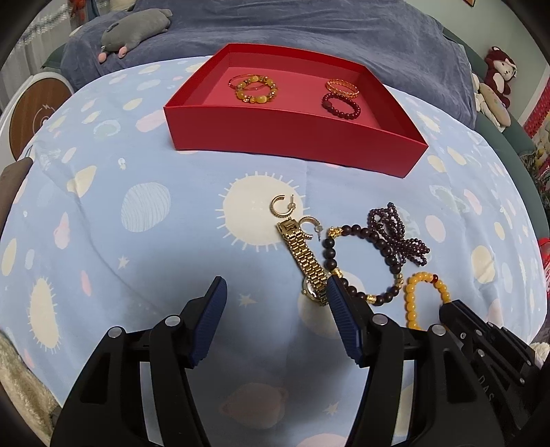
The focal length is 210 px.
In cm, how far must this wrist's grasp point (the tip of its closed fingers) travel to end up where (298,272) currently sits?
1.8

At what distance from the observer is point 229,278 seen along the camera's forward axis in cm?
13.1

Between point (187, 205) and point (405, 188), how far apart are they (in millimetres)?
209

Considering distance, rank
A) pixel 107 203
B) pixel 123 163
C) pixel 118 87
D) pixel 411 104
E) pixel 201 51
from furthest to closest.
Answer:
pixel 201 51 > pixel 411 104 > pixel 118 87 > pixel 123 163 > pixel 107 203

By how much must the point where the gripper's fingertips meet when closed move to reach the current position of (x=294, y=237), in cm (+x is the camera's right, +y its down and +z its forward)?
(1.3, -2.6, 1.3)

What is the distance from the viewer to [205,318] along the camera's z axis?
0.266 feet

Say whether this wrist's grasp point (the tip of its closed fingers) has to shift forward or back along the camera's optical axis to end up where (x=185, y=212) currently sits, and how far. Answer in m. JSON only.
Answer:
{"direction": "forward", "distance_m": 0.019}

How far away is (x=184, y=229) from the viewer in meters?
0.143

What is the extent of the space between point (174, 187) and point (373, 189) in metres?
0.178

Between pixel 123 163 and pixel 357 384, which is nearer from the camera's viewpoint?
pixel 357 384

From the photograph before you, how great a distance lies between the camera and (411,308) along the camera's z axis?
12.7cm

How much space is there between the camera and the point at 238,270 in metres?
0.134

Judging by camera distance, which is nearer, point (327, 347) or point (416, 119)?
point (327, 347)

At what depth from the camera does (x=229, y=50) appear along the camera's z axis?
0.870 feet

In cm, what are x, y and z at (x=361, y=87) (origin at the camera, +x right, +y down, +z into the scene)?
(14.9, -23.5, 28.9)

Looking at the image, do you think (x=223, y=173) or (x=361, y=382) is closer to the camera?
(x=361, y=382)

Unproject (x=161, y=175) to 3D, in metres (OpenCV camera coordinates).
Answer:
(-0.101, -0.042, 0.164)

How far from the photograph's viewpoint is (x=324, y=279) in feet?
0.433

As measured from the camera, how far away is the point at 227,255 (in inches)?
5.45

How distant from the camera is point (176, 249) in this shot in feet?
0.443

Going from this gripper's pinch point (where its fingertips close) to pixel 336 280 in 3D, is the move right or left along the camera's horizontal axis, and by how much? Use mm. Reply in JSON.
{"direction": "right", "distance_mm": 34}

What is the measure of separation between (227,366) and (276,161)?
0.166 meters

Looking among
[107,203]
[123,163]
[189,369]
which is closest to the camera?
[189,369]

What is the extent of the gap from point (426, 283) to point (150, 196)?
0.244m

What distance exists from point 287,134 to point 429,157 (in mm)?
224

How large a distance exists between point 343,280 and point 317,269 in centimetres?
2.0

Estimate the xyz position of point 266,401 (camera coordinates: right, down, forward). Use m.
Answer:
(-0.005, 0.107, 0.094)
